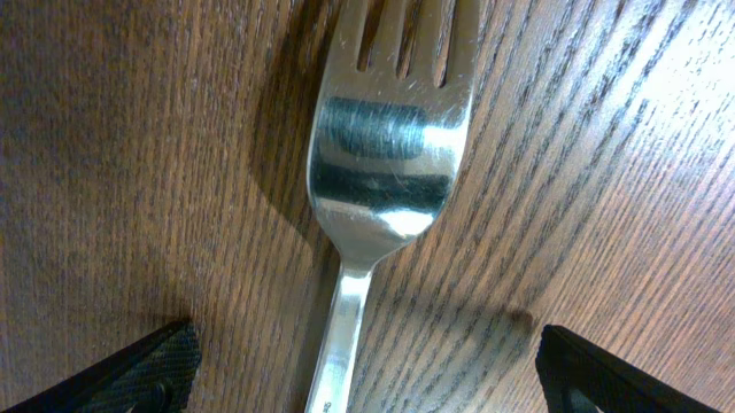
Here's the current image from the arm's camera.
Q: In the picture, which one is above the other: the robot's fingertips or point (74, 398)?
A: the robot's fingertips
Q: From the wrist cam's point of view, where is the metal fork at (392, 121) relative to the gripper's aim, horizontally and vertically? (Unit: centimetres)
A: right by 0.5 cm; up by 5.8 cm
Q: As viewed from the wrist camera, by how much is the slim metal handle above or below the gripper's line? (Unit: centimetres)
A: down by 0.6 cm
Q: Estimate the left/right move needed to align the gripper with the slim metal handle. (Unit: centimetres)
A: left by 0.7 cm
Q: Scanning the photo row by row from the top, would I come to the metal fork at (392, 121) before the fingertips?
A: yes
